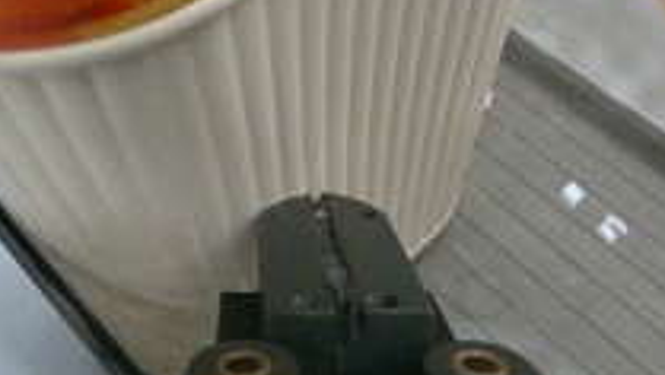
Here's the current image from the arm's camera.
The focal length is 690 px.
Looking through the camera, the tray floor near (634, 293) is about 7.0 inches away.
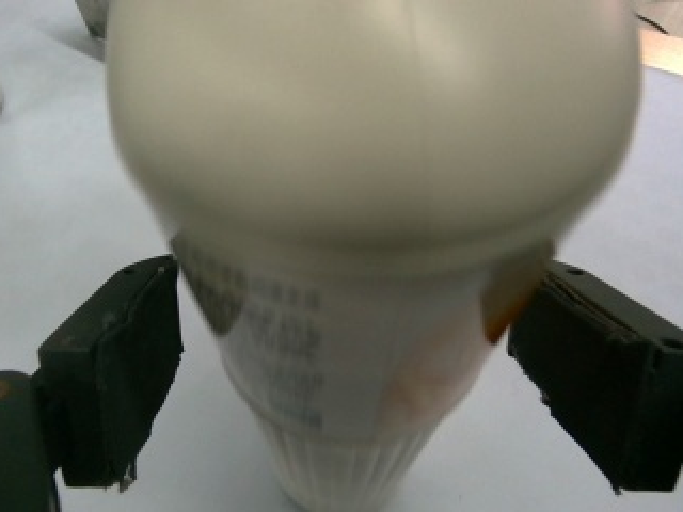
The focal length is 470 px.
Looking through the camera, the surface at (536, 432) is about 7.5 inches away.
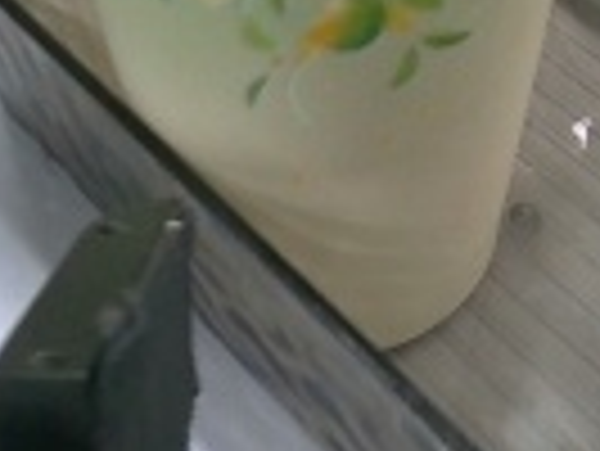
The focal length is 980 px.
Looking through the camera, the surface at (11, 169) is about 10.2 inches away.
